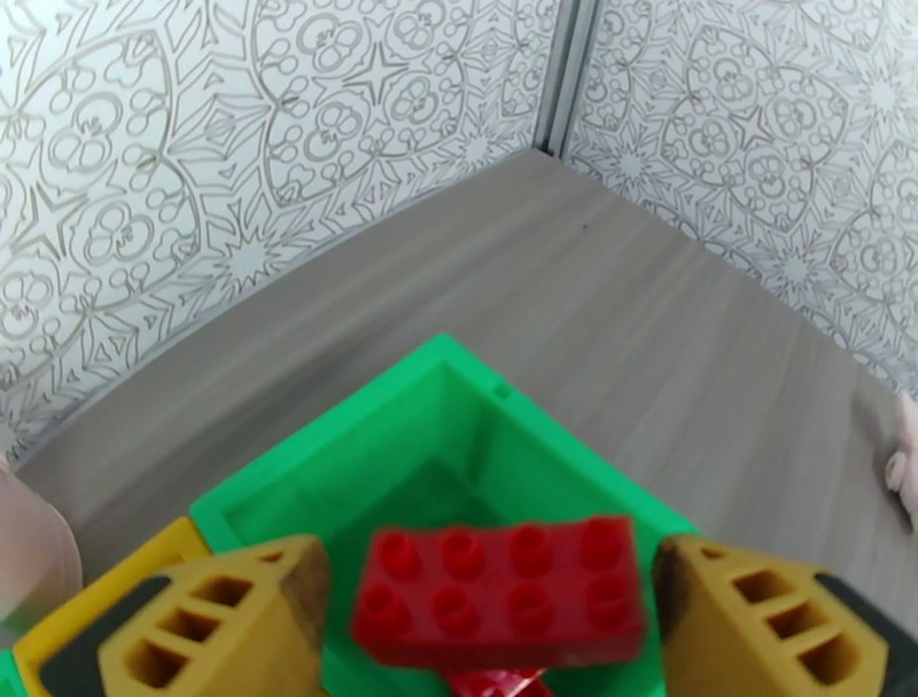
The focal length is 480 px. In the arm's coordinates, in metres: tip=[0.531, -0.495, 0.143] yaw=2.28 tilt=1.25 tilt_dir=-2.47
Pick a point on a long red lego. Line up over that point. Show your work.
Long red lego: pixel (523, 596)
Spot straight below the gripper: (492, 568)
Error right in the image ≈ 0.006 m
Error up in the image ≈ -0.007 m
Image right, in the arm's axes = (cos(yaw), sin(yaw)) = (cos(2.28), sin(2.28)) = (-0.651, 0.759)
Image up, in the arm's axes = (-sin(yaw), cos(yaw)) = (-0.759, -0.651)
Move = error right * image right + error up * image up = 0.006 * (-0.651, 0.759) + (-0.007) * (-0.759, -0.651) = (0.001, 0.009) m
New position = tip + move = (0.531, -0.495) + (0.001, 0.009) = (0.532, -0.486) m
Length of the move = sqrt(0.001^2 + 0.009^2) = 0.009 m
Already lined up (within 0.02 m)? 0.009 < 0.02, so yes
